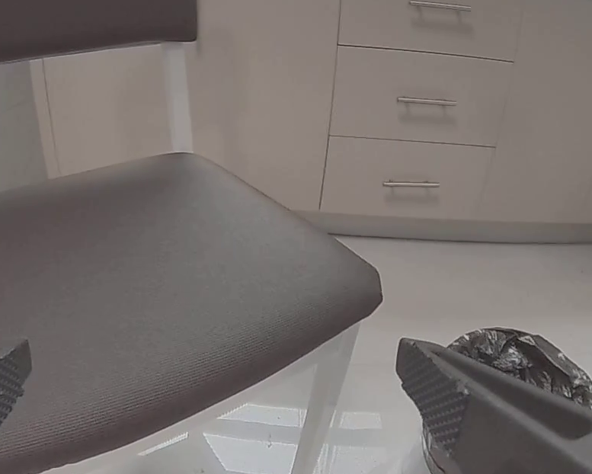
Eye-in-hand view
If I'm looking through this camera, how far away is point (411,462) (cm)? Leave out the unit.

65.8

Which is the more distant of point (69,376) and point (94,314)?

point (94,314)

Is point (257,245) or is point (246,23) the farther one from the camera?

point (246,23)

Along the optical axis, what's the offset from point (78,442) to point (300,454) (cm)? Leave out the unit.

34.1

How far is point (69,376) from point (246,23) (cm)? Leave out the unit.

80.4

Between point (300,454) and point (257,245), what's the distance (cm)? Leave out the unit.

35.4

